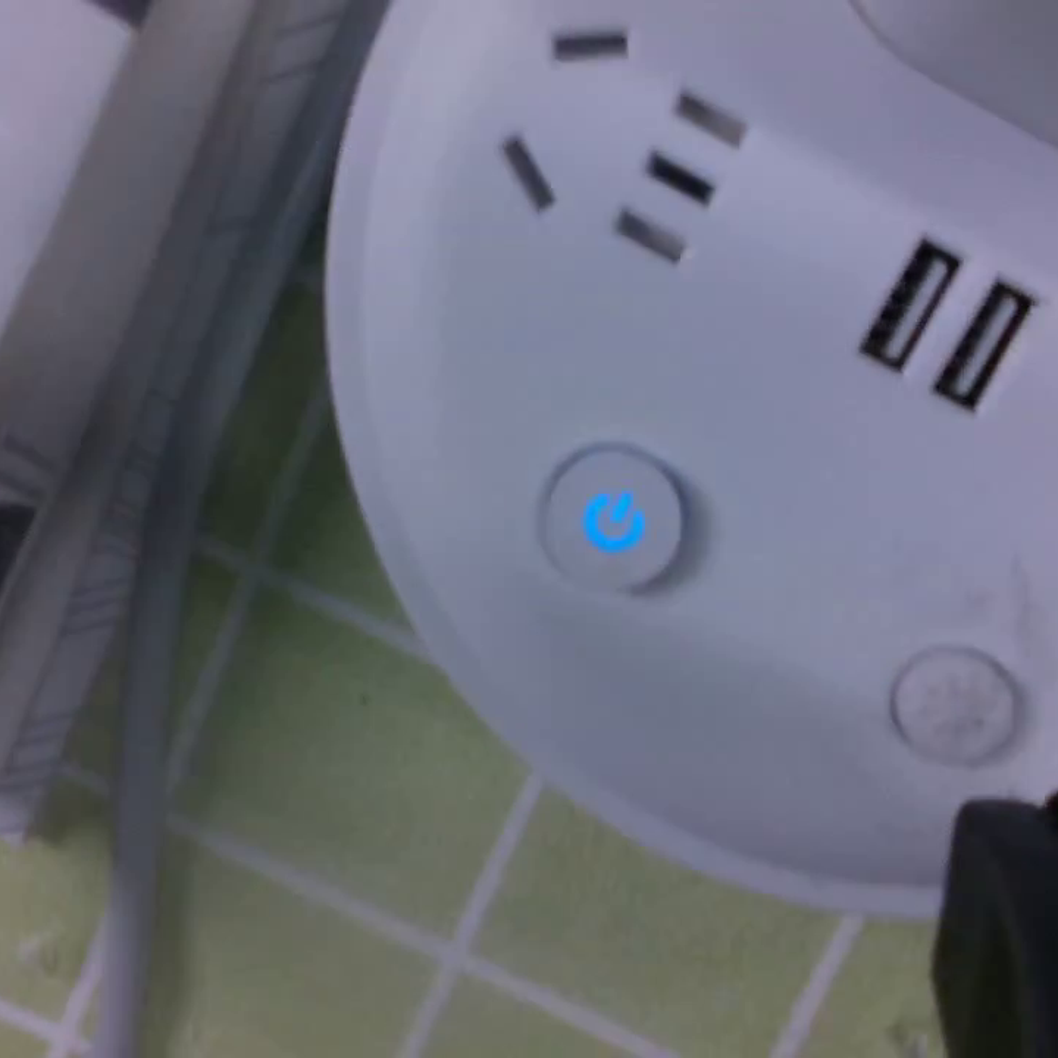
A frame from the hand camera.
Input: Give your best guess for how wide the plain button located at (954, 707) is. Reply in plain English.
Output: The plain button located at (954, 707) has a width of 0.5 in.
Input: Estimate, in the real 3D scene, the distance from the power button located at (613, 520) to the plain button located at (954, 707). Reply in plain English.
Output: From the power button located at (613, 520) to the plain button located at (954, 707) it is 1.7 in.
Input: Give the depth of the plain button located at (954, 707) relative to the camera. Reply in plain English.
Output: The z-distance from the camera to the plain button located at (954, 707) is 5.7 in.
